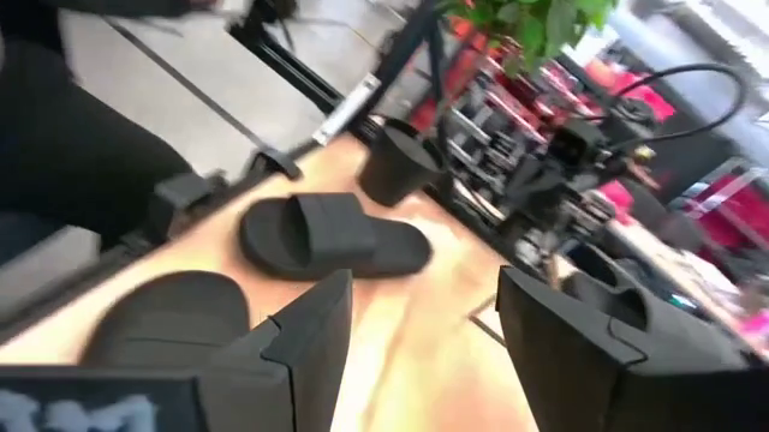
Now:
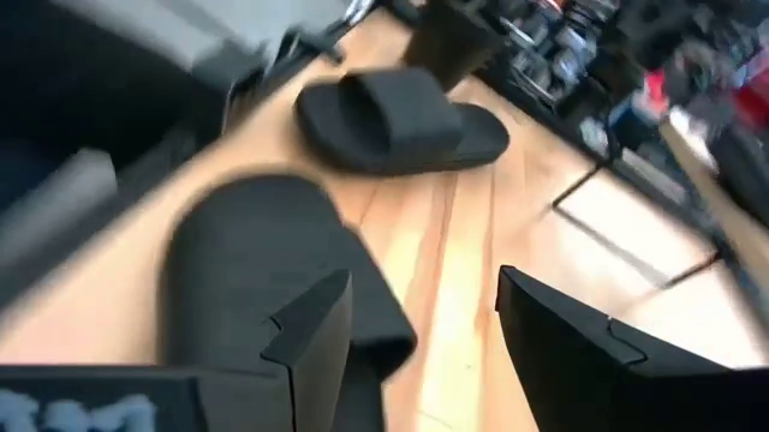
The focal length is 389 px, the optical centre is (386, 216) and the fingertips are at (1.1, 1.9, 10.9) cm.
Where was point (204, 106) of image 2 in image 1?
[159, 215]
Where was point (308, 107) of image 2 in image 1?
[248, 221]
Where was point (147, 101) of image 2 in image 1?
[118, 208]
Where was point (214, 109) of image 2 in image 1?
[165, 219]
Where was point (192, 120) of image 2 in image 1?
[149, 226]
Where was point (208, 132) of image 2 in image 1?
[158, 237]
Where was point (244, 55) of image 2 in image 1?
[200, 181]
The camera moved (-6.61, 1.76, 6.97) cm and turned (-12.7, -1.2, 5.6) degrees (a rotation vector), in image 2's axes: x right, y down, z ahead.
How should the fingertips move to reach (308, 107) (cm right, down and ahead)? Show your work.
Match in image 1: (248, 221)
Lens distortion: small
With the camera's turn undone = (248, 221) rotated by (12.7, 1.2, -5.6) degrees = (252, 147)
Shift in x = 252 − 308 = -56 px
Pixels from centre = 252 − 386 = -134 px
Depth = (focal length × move right − pixels from centre × move ahead) ÷ shift = (389 × (-6.61) − (-134) × 6.97) ÷ (-56) = (-2571.29 − (-933.98)) ÷ (-56) = -1637.31 ÷ (-56) = 29.2 cm
Right of the camera = (x − centre x) × depth ÷ focal length = (308 − 386) × 29.2 ÷ 389 = -5.9 cm
Down from the camera = (y − centre y) × depth ÷ focal length = (107 − 216) × 29.2 ÷ 389 = -8.2 cm
From the fingertips = (right, down, depth) − fingertips = (-5.9, -8.2, 29.2) − (1.1, 1.9, 10.9) = (-7.0, -10.1, 18.3) cm
Would closing now pinch that exact spot? no
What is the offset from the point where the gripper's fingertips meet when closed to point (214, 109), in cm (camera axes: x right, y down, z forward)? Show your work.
Match in image 1: (165, 219)
Lens distortion: small
With the camera's turn undone = (165, 219) rotated by (12.7, 1.2, -5.6) degrees = (169, 154)
Shift in x = 169 − 214 = -45 px
Pixels from centre = 169 − 386 = -217 px
Depth = (focal length × move right − pixels from centre × move ahead) ÷ shift = (389 × (-6.61) − (-217) × 6.97) ÷ (-45) = (-2571.29 − (-1512.49)) ÷ (-45) = -1058.8 ÷ (-45) = 23.5 cm
Right of the camera = (x − centre x) × depth ÷ focal length = (214 − 386) × 23.5 ÷ 389 = -10.4 cm
Down from the camera = (y − centre y) × depth ÷ focal length = (109 − 216) × 23.5 ÷ 389 = -6.5 cm
From the fingertips = (right, down, depth) − fingertips = (-10.4, -6.5, 23.5) − (1.1, 1.9, 10.9) = (-11.5, -8.4, 12.6) cm
Would closing now pinch that exact spot? no
